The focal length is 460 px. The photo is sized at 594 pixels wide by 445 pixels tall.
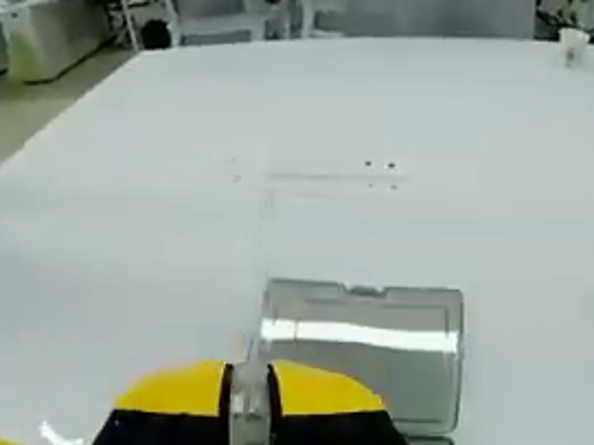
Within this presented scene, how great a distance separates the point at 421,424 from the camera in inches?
12.09

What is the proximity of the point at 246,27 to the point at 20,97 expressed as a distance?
234.3 cm

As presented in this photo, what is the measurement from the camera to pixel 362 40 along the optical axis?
110.0cm

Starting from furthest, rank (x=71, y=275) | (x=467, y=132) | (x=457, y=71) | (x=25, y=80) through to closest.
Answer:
(x=25, y=80) > (x=457, y=71) > (x=467, y=132) > (x=71, y=275)

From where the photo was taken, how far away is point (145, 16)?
3.772 metres

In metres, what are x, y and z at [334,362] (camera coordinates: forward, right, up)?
(0.351, 0.031, -0.110)

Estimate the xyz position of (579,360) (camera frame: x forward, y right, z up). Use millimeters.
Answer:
(359, 265, -135)

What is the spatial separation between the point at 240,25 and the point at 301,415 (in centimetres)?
217.8

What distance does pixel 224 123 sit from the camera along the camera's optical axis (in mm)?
794

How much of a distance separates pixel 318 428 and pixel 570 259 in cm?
48.1

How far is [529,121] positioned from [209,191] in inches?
21.00

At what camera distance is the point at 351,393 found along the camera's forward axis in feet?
0.314

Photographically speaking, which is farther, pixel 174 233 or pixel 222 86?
pixel 222 86

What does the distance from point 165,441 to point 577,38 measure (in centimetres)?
104.6

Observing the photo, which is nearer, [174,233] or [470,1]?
[174,233]

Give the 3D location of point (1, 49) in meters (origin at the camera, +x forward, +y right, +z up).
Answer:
(3.729, -2.979, 1.700)

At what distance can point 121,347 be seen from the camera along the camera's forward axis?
430mm

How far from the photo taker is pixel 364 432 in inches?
3.25

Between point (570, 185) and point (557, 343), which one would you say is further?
point (570, 185)

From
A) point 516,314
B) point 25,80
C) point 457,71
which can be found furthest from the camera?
point 25,80

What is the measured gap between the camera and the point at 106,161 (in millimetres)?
734

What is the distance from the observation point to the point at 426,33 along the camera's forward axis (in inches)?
48.63

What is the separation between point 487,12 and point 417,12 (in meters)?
0.215
